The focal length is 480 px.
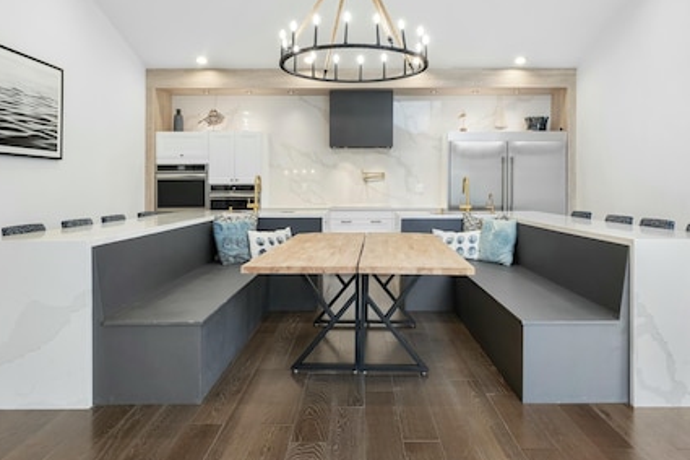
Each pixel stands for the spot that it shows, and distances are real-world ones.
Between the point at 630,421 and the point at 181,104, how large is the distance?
21.0 ft

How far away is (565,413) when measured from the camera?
7.81 feet

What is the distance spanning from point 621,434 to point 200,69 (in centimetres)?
588

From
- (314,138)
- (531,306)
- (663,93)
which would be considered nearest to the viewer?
(531,306)

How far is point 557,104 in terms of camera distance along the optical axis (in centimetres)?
633

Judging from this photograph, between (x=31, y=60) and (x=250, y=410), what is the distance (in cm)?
364

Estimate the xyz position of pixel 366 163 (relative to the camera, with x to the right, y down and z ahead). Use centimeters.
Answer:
(31, -96, 671)

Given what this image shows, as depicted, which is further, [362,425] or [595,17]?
[595,17]

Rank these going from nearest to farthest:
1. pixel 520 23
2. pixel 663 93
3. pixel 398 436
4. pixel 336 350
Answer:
pixel 398 436, pixel 336 350, pixel 663 93, pixel 520 23

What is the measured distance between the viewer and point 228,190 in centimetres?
625

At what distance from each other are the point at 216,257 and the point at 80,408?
1.93 meters

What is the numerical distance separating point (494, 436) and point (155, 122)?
5666 millimetres

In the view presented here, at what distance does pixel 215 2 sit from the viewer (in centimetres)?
505

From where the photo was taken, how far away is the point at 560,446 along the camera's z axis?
6.80 feet

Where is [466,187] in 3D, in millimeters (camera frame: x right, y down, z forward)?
(1557, -549, 5951)

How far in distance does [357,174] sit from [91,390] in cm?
474

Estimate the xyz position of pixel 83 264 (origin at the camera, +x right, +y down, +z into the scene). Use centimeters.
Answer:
(-130, 16, 246)

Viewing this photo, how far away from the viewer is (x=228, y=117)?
6.73 m

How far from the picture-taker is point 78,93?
4.84 m

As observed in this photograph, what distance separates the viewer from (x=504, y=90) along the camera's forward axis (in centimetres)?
631

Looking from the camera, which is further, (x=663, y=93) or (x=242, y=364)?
(x=663, y=93)

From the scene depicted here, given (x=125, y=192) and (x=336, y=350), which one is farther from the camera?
(x=125, y=192)

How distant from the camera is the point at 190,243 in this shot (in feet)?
12.6
